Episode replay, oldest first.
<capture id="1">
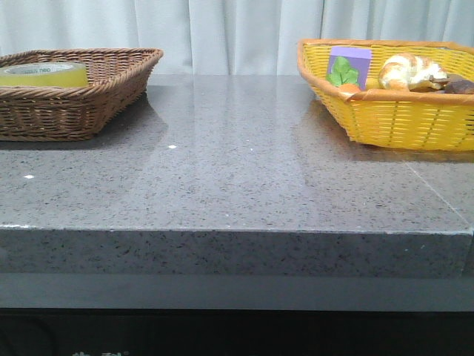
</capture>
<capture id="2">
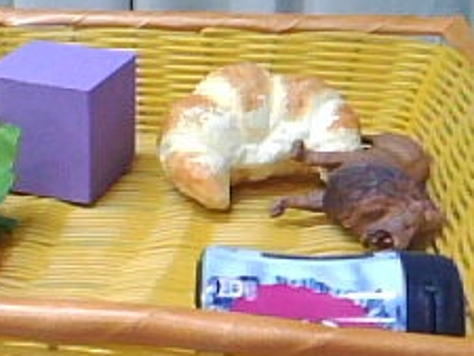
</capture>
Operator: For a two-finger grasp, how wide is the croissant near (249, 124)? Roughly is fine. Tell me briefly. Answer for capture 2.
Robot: The width of the croissant near (249, 124) is 6 cm.
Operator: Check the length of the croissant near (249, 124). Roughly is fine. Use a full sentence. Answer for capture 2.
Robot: The actual length of the croissant near (249, 124) is close to 9 cm.
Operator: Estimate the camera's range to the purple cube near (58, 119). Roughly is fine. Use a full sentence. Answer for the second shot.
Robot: Measured from the camera, the purple cube near (58, 119) is 49 cm away.
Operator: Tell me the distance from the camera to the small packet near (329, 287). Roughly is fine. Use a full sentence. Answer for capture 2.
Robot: The distance from the camera to the small packet near (329, 287) is 31 cm.
